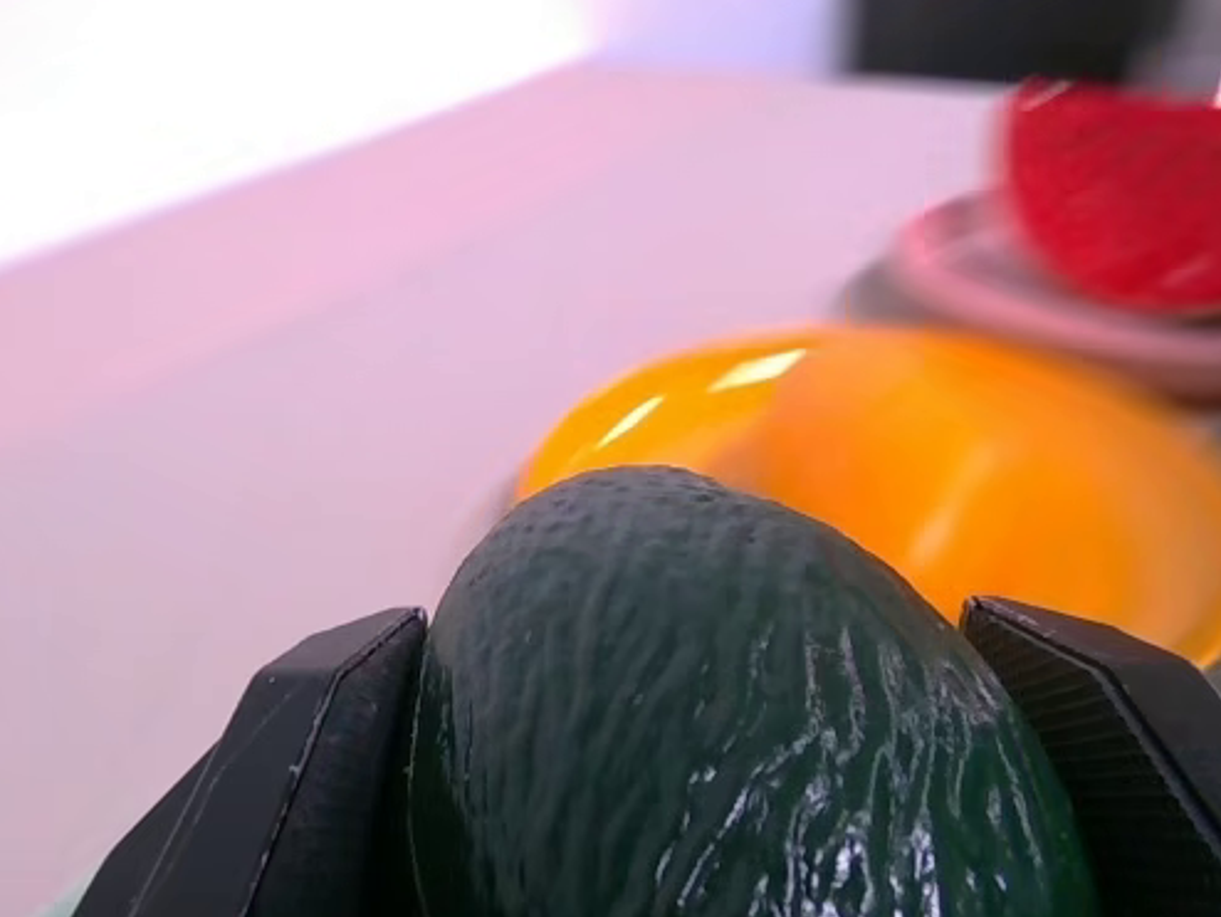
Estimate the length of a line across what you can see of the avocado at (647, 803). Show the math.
Actual size ≈ 5.0 cm
Endpoints: (401, 803), (1068, 803)
Size in pixels = 1068 − 401 = 667 px
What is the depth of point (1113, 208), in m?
0.37
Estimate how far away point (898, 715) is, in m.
0.07
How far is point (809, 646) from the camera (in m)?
0.07
